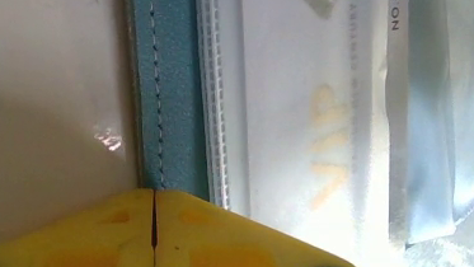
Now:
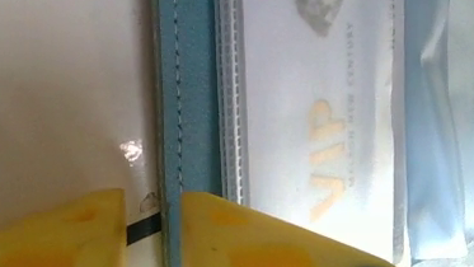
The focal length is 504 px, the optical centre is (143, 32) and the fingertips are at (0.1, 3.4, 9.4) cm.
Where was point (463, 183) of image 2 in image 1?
[454, 163]
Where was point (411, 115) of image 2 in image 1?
[412, 96]
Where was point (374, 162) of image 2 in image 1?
[373, 147]
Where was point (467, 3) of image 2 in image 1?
out of view
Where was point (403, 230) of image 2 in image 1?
[400, 214]
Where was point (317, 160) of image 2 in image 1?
[318, 148]
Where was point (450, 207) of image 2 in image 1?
[441, 188]
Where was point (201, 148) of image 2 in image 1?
[184, 147]
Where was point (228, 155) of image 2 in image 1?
[214, 153]
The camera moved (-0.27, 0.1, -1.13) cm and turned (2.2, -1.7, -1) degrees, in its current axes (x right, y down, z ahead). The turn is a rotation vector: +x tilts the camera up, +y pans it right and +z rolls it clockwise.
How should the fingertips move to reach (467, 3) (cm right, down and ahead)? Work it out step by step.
In image 1: out of view, so can't triangulate
Depth by eye ≈ 14.1 cm
Right of the camera = (x − centre x) × depth ÷ focal length = (467 − 143) × 14.1 ÷ 504 = 9.1 cm
Down from the camera = (y − centre y) × depth ÷ focal length = (3 − 32) × 14.1 ÷ 504 = -0.8 cm
Offset = (right, down, depth) − fingertips = (9.1, -0.8, 14.1) − (0.1, 3.4, 9.4) = (9.0, -4.2, 4.7) cm
Between the fingers? no
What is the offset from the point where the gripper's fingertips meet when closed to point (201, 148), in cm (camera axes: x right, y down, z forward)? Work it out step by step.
In image 1: (184, 147)
Lens distortion: small
Corrected for the turn = (184, 147) rotated by (-2.2, 1.7, 1) degrees = (197, 169)
Shift in y = 169 − 148 = 21 px
Pixels from centre = 169 − 32 = 137 px
Depth = (focal length × move down − pixels from centre × move ahead) ÷ shift = (504 × 0.1 − 137 × (-1.13)) ÷ 21 = (50.4 − (-154.81)) ÷ 21 = 205.21 ÷ 21 = 9.8 cm
Right of the camera = (x − centre x) × depth ÷ focal length = (201 − 143) × 9.8 ÷ 504 = 1.1 cm
Down from the camera = (y − centre y) × depth ÷ focal length = (148 − 32) × 9.8 ÷ 504 = 2.3 cm
Offset = (right, down, depth) − fingertips = (1.1, 2.3, 9.8) − (0.1, 3.4, 9.4) = (1.0, -1.1, 0.4) cm
Between the fingers? maybe
